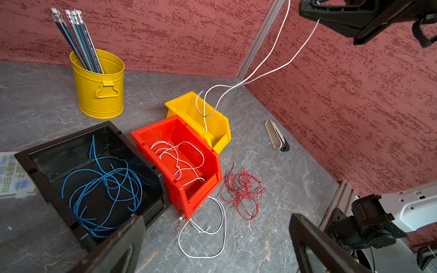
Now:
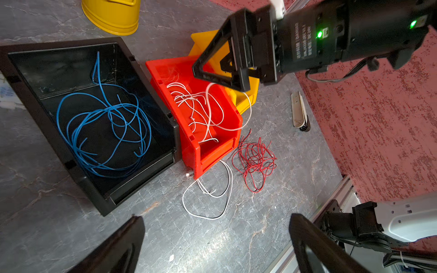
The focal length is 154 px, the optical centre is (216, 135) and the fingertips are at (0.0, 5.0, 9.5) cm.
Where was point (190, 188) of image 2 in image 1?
[185, 230]
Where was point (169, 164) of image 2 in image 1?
[160, 211]
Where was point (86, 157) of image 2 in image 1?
[86, 222]
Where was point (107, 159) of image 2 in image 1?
[104, 220]
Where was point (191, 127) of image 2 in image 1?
[178, 174]
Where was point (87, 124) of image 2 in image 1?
[86, 194]
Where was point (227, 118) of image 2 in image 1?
[206, 158]
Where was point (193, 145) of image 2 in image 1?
[177, 187]
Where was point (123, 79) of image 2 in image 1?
[115, 150]
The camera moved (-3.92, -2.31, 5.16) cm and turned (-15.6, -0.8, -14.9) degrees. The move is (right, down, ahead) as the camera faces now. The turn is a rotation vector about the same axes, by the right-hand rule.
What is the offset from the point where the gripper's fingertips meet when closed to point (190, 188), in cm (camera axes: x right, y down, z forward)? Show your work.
Same point in image 1: (185, 230)
Lens distortion: small, but non-square pixels can throw off triangulation
Estimated depth ≈ 27.7 cm
Right of the camera ≈ -4.7 cm
Down from the camera ≈ 9.0 cm
From the fingertips = (right, down, depth) − fingertips = (-4.7, 9.0, 27.7) − (0.0, 5.0, 9.5) = (-4.7, 4.0, 18.2) cm
Between the fingers? no
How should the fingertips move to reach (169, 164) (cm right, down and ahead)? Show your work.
Same point in image 1: (160, 211)
Lens distortion: small, but non-square pixels can throw off triangulation
Estimated depth ≈ 23.6 cm
Right of the camera ≈ -7.2 cm
Down from the camera ≈ 4.2 cm
From the fingertips = (right, down, depth) − fingertips = (-7.2, 4.2, 23.6) − (0.0, 5.0, 9.5) = (-7.2, -0.8, 14.1) cm
Between the fingers? no
